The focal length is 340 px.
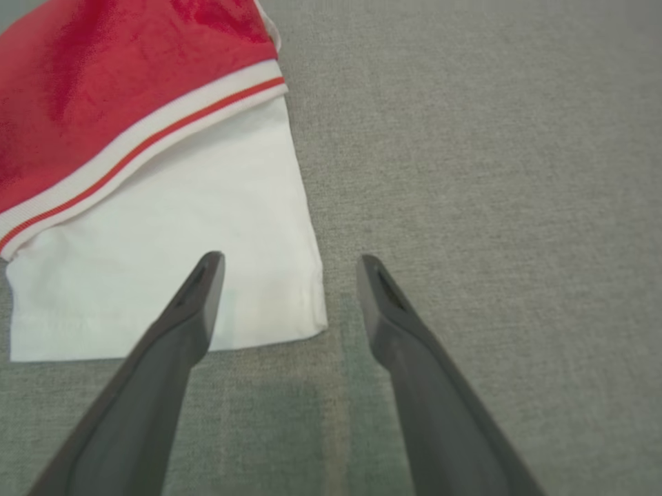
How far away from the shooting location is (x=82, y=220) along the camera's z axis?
0.14m

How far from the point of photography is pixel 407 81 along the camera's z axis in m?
0.19

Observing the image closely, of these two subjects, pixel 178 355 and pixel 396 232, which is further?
pixel 396 232

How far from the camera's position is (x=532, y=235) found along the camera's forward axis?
0.491 ft

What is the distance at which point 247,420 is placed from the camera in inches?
4.48

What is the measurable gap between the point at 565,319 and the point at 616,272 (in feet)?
0.11

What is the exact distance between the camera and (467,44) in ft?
0.67

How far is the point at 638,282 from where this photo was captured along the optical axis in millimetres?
144

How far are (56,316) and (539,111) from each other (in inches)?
9.55

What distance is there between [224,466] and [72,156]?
0.456 ft

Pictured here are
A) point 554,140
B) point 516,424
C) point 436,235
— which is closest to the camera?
point 516,424

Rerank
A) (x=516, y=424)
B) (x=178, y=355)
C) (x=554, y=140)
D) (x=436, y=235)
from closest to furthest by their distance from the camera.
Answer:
1. (x=178, y=355)
2. (x=516, y=424)
3. (x=436, y=235)
4. (x=554, y=140)

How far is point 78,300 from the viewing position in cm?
12.1

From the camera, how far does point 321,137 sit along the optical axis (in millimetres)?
165

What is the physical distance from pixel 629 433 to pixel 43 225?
0.23 meters

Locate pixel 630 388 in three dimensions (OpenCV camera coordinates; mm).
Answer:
(107, 50, 127)

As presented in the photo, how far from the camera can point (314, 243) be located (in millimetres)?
139

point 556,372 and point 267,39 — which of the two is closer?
point 556,372

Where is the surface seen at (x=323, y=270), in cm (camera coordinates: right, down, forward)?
(-0.3, 0.9, 13.7)

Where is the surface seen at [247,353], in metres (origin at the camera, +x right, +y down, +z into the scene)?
(-0.031, 0.039, 0.122)

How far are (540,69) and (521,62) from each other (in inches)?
0.42

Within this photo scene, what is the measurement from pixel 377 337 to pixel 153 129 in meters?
0.13

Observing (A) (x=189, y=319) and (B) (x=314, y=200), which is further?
(B) (x=314, y=200)
